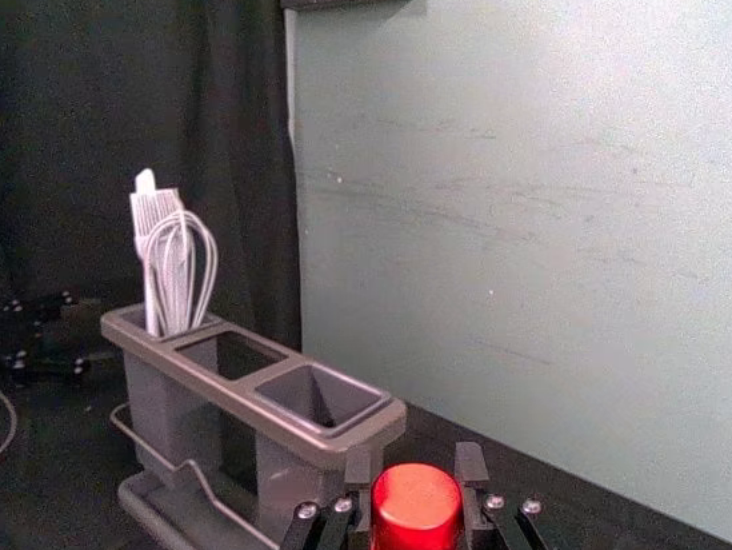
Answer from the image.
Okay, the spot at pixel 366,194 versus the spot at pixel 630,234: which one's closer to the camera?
The spot at pixel 630,234
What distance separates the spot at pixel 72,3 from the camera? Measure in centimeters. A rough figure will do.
Around 76 cm
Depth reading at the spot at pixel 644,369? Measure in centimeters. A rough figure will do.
Around 69 cm
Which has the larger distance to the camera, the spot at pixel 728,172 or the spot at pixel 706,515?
The spot at pixel 706,515
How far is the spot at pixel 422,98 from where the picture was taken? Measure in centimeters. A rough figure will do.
Around 81 cm
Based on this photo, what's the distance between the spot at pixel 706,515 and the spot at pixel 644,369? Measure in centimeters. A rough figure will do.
Around 21 cm
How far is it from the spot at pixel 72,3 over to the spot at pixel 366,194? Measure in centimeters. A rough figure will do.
Around 52 cm
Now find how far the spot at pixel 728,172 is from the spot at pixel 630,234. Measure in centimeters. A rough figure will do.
Around 13 cm
